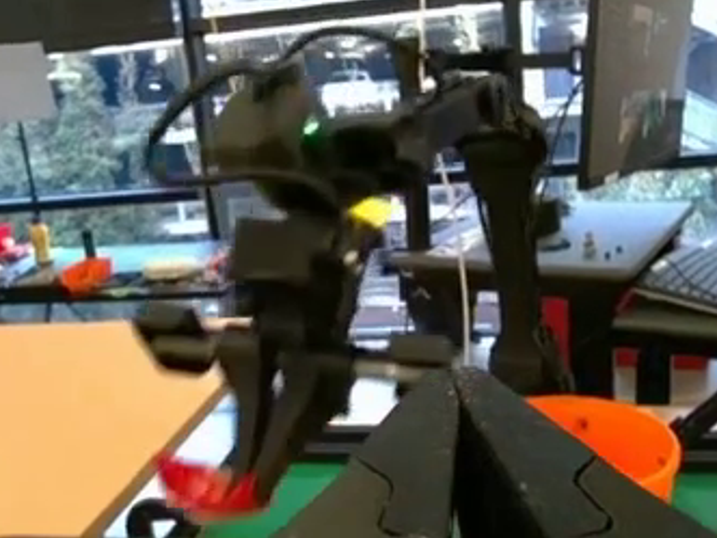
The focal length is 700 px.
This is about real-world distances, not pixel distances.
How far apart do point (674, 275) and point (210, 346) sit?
988 mm

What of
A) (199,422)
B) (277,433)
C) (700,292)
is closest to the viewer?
(277,433)

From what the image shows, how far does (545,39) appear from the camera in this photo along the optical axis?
3.301m

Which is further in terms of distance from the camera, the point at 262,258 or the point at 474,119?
the point at 474,119

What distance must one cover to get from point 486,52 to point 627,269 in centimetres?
48.8

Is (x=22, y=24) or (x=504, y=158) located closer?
(x=504, y=158)

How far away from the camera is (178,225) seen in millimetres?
3622

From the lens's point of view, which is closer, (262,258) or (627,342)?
(262,258)

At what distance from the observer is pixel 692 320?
42.36 inches

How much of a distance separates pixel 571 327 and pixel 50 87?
2.955 metres

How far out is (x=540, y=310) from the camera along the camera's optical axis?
0.762 meters

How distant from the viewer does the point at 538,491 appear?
2.61 inches

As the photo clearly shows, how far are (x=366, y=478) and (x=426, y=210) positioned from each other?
1305 millimetres

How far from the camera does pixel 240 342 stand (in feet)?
1.280

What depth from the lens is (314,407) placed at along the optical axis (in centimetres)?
38.4

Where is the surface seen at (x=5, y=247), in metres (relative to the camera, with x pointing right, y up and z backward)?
(-1.427, 0.086, -2.822)

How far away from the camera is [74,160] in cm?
362.6

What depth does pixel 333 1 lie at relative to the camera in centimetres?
330.3

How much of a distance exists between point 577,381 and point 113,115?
3002 mm

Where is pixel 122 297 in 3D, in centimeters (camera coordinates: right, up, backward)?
(-72.3, -8.7, -213.9)

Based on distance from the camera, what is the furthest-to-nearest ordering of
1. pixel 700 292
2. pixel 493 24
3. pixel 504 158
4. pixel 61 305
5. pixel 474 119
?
pixel 493 24
pixel 61 305
pixel 700 292
pixel 504 158
pixel 474 119

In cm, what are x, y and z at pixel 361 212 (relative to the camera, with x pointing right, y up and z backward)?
(0.2, 3.5, -44.1)

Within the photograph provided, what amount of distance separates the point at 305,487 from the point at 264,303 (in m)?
0.484
